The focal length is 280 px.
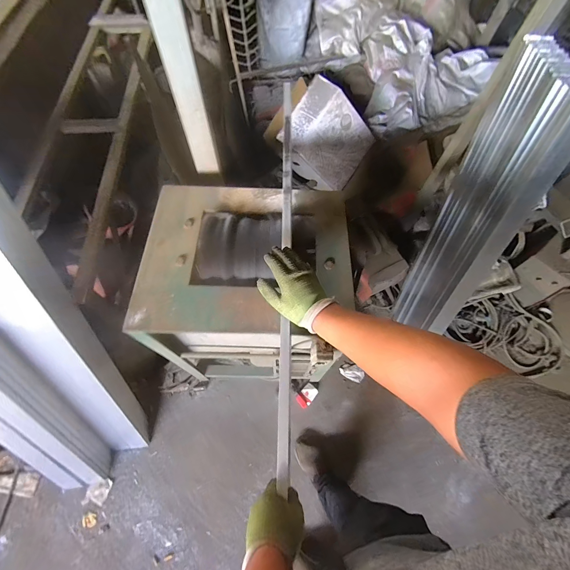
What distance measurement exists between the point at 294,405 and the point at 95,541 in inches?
34.24

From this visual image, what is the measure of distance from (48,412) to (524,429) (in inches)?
46.14

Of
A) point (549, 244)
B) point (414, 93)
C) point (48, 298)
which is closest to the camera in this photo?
point (48, 298)

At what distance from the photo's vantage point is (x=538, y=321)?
1.386 metres

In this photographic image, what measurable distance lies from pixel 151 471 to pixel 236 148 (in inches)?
67.02

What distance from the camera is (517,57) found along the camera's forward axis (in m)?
0.754

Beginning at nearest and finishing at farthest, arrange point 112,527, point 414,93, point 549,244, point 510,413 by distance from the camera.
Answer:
1. point 510,413
2. point 112,527
3. point 549,244
4. point 414,93

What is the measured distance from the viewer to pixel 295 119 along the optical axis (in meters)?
1.368

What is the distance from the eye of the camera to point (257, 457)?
1.189 m

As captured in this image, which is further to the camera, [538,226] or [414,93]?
[414,93]

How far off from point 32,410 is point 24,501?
0.539 meters

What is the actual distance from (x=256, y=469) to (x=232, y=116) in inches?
71.42

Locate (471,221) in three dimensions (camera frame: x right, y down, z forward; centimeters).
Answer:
(61.4, -20.8, 92.2)

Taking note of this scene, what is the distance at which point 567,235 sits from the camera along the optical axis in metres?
1.338

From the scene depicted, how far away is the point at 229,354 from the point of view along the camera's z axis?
1.043 meters

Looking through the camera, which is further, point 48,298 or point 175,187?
point 175,187

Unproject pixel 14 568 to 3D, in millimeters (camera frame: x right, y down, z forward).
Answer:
(-942, 990, 976)

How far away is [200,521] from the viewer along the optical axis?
1.080 m

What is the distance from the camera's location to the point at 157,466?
114.6 centimetres

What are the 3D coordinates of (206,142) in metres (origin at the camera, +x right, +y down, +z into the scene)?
(-0.246, -0.448, 0.881)

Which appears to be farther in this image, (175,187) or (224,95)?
(224,95)

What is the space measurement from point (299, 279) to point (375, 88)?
1652 millimetres

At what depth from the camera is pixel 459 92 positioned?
1600 millimetres
